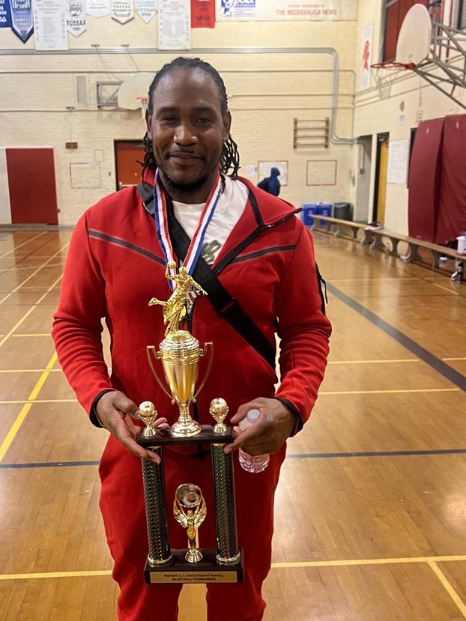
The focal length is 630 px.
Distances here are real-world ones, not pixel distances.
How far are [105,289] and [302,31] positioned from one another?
660 inches

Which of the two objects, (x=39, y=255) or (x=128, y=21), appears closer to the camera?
(x=39, y=255)

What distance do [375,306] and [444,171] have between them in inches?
189

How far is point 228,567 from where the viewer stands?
1431 mm

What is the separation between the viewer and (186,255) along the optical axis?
1.43 m

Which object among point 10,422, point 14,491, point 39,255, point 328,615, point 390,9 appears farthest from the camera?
point 390,9

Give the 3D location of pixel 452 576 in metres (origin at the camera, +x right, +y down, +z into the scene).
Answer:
(0.90, 1.09, 2.58)

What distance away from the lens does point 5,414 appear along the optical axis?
167 inches

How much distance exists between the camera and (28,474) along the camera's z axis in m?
3.40

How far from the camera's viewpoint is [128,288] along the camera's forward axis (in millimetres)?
1433

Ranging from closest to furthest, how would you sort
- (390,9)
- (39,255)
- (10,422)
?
(10,422) < (39,255) < (390,9)

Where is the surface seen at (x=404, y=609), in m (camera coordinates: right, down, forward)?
(0.65, 1.14, 2.37)

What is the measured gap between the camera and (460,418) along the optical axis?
4245 mm

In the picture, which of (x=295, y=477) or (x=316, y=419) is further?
(x=316, y=419)

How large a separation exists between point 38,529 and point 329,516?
1382 mm

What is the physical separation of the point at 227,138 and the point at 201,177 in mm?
238

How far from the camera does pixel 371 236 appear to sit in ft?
44.5

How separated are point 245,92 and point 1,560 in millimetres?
15591

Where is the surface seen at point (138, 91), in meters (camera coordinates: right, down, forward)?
(-2.44, -5.58, 16.40)

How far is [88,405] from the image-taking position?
4.63 ft

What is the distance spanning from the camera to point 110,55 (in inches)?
642

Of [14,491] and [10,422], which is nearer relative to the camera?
[14,491]

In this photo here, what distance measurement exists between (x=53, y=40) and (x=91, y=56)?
99cm
